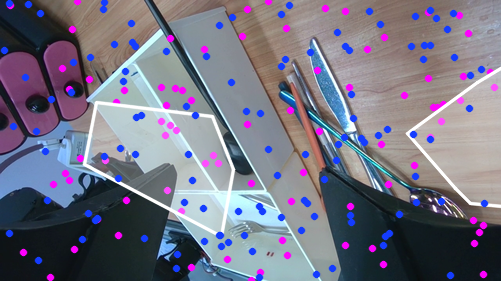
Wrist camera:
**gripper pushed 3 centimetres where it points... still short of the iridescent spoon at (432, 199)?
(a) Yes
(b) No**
b

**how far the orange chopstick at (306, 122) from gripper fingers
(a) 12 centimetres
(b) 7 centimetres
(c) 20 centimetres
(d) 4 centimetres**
a

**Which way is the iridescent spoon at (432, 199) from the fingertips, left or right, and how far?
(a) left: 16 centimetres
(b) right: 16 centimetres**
b

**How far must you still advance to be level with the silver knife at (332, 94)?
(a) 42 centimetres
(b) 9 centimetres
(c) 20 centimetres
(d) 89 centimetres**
b

